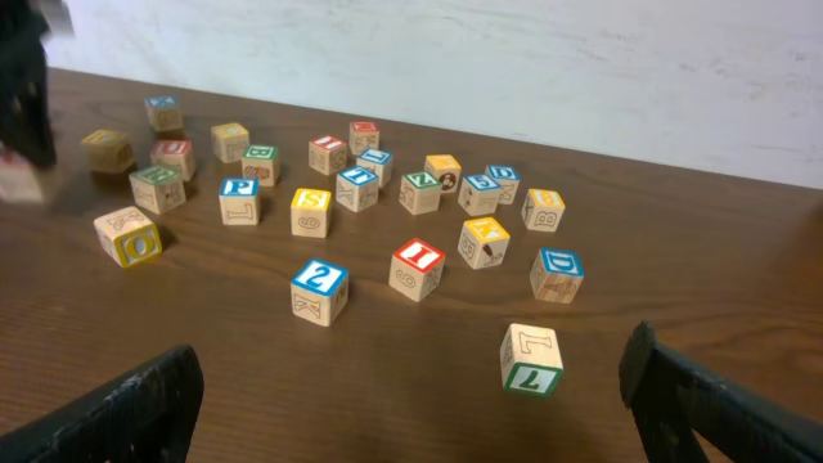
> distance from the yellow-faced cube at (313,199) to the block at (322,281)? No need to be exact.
10 cm
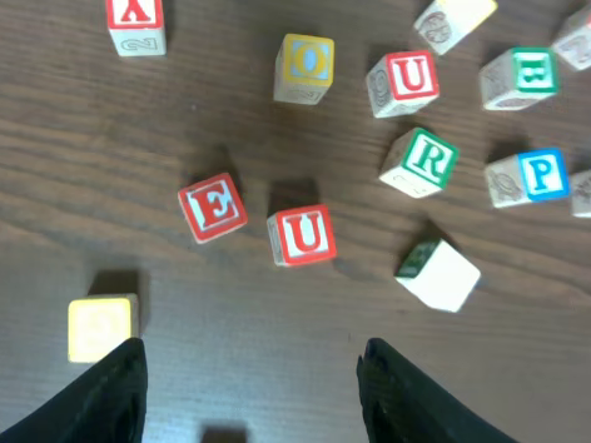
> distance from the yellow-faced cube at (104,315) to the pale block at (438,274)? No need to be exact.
18 cm
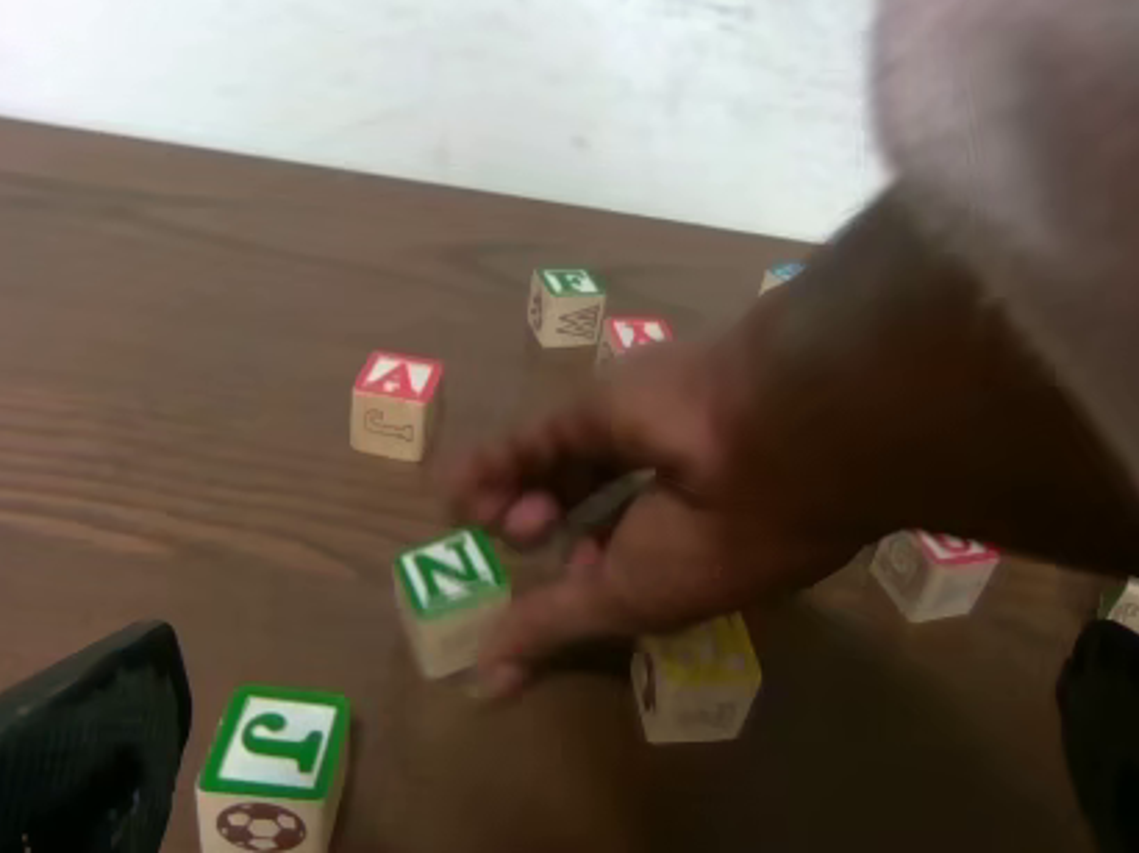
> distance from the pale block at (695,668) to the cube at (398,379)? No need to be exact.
17 cm
